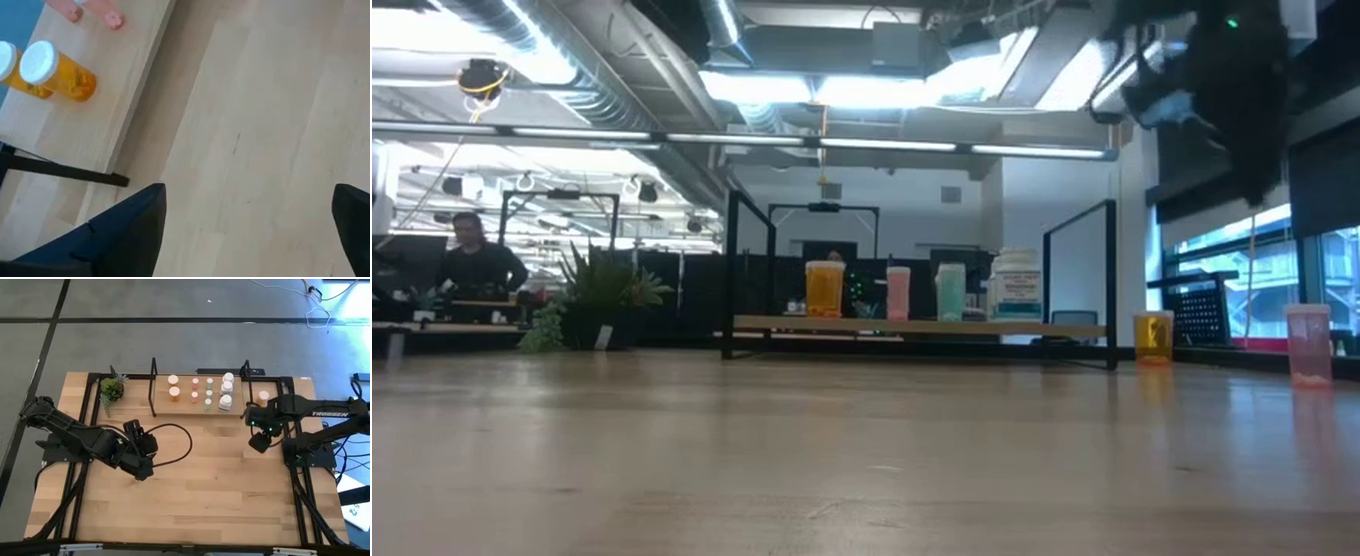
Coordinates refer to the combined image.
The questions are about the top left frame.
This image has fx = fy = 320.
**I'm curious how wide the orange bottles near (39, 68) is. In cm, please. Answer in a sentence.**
The orange bottles near (39, 68) measures 3.7cm across.

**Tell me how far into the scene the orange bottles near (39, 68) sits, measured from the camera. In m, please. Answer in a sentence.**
The depth of the orange bottles near (39, 68) is 0.312m.

